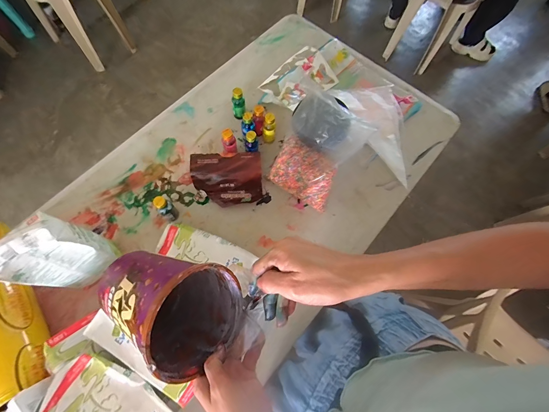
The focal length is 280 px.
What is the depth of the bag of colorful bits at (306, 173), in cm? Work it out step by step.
Opposite edges: (277, 155), (329, 191)
Physical size ≈ 13.8 cm
Apparent size = √((329 - 277)² + (191 - 155)²) = 63 px
Depth = focal length · physical size / apparent size = 280 · 13.8 / 63 = 61.3 cm
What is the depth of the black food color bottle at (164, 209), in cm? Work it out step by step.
Opposite edges: (157, 195), (174, 220)
Physical size ≈ 6.3 cm
Apparent size = √((174 - 157)² + (220 - 195)²) = 30 px
Depth = focal length · physical size / apparent size = 280 · 6.3 / 30 = 58.8 cm
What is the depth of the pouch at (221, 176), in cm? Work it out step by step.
Opposite edges: (191, 178), (261, 178)
Physical size ≈ 16.1 cm
Apparent size = 261 - 191 = 70 px
Depth = focal length · physical size / apparent size = 280 · 16.1 / 70 = 64.4 cm
